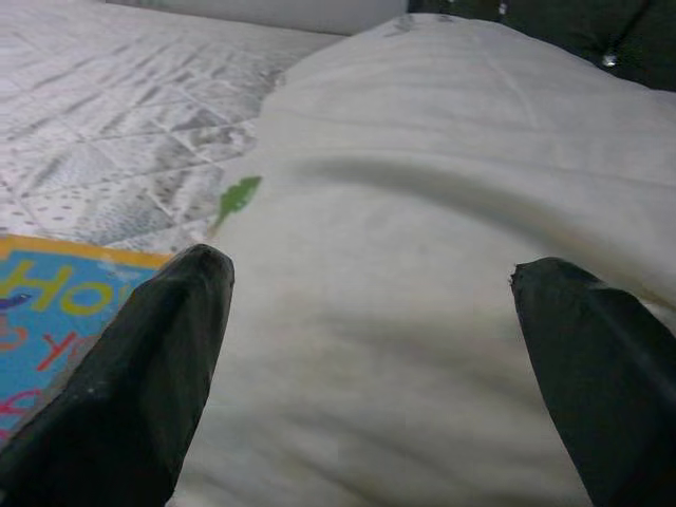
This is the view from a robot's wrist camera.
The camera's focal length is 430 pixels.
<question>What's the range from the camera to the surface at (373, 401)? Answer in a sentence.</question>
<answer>In camera coordinates, the surface at (373, 401) has a depth of 0.142 m.</answer>
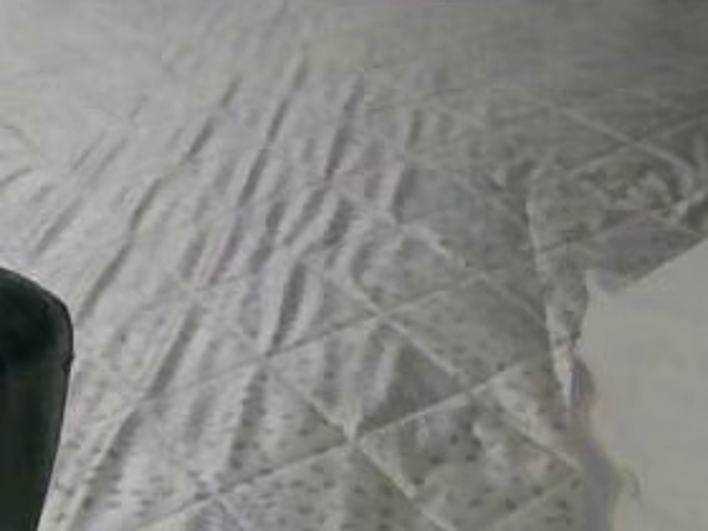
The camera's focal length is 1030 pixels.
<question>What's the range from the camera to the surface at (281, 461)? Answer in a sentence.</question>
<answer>In camera coordinates, the surface at (281, 461) has a depth of 0.636 m.</answer>
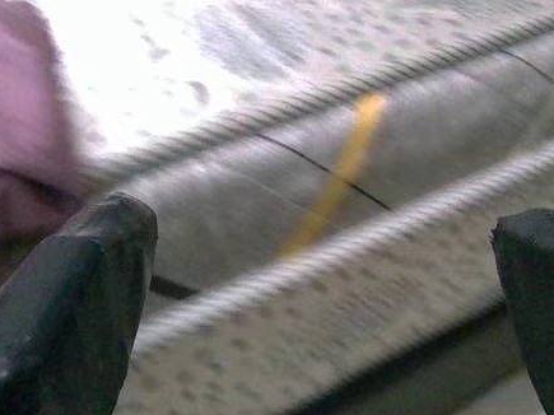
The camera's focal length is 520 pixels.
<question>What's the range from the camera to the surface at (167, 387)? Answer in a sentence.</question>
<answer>In camera coordinates, the surface at (167, 387) has a depth of 0.256 m.</answer>
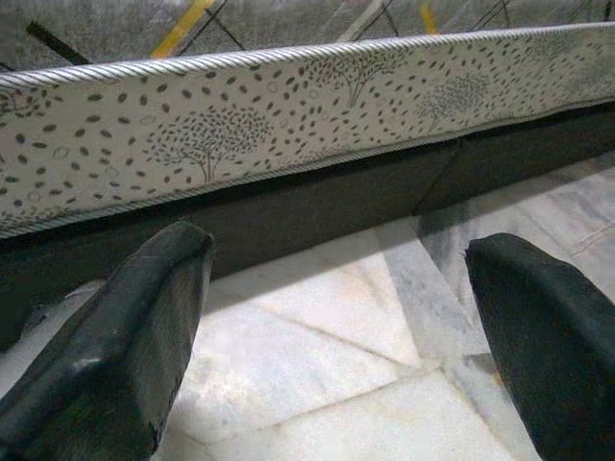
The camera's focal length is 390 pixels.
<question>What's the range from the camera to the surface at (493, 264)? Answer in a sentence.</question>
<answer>In camera coordinates, the surface at (493, 264) has a depth of 0.088 m.</answer>
